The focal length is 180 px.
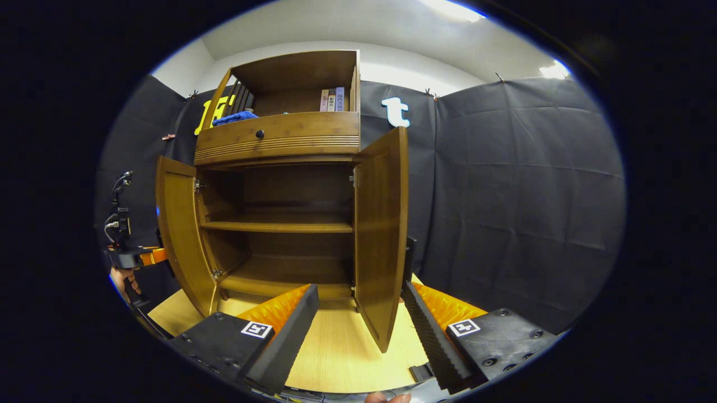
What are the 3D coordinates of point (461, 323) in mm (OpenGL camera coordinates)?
(52, -68, -62)

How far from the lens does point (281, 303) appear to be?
0.338 feet

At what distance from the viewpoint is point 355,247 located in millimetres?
513

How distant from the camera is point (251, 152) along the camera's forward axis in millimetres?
422

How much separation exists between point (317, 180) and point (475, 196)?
0.909 metres

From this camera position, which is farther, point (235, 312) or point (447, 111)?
point (447, 111)

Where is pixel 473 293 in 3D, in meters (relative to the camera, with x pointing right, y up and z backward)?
(0.730, -0.638, -0.860)

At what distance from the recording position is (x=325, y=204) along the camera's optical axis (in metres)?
0.850

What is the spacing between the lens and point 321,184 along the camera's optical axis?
0.837 m

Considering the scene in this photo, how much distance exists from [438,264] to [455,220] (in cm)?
40.6

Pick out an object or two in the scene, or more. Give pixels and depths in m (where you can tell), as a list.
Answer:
- blue cloth [234, 118]: 0.426 m
- pale wooden floor [336, 358]
- bare shelf [277, 226]: 0.505 m
- cabinet [280, 140]: 0.438 m

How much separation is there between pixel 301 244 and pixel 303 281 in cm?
25.4

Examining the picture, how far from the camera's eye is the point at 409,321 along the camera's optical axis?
52.4cm

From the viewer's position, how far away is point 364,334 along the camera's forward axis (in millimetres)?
465

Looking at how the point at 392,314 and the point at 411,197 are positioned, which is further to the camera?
the point at 411,197

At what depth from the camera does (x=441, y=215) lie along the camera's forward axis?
1192 millimetres

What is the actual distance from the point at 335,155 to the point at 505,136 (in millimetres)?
946

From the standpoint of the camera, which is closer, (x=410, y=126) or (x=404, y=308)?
(x=404, y=308)
